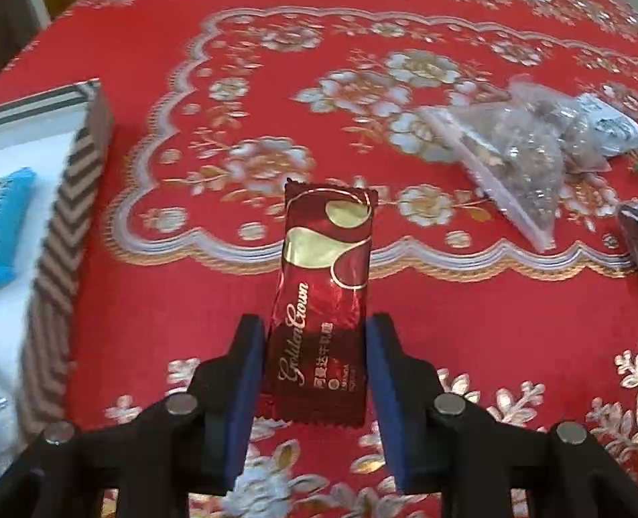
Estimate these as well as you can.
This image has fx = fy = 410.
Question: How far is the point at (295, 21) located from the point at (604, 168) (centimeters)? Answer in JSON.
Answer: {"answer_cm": 27.6}

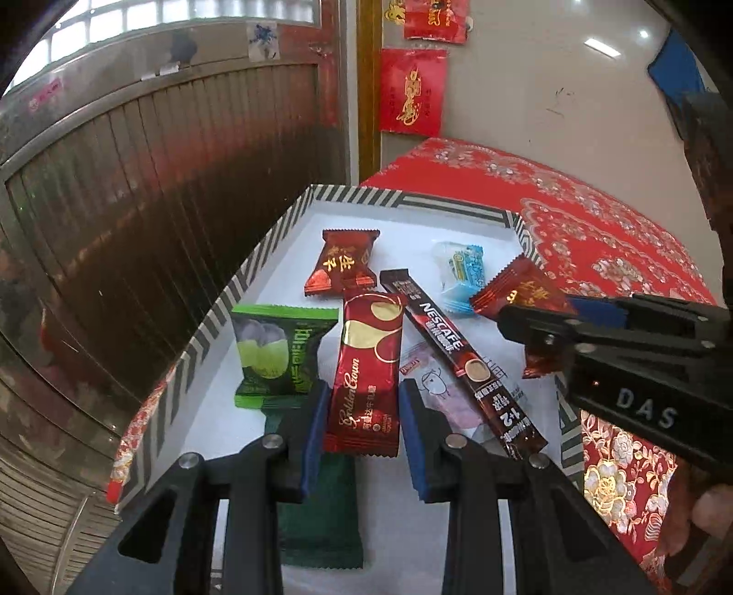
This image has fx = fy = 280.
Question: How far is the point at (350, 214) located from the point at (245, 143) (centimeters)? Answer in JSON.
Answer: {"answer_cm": 27.9}

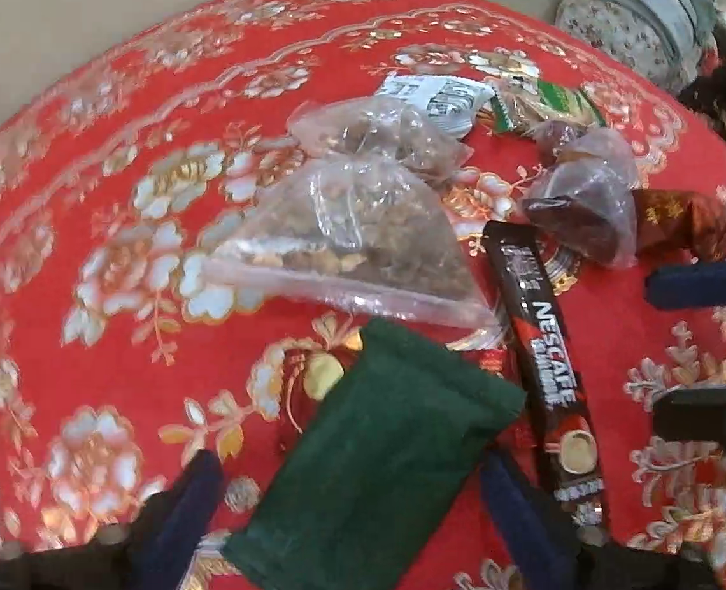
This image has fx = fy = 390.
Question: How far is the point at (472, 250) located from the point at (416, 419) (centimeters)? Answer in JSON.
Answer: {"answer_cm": 8.3}

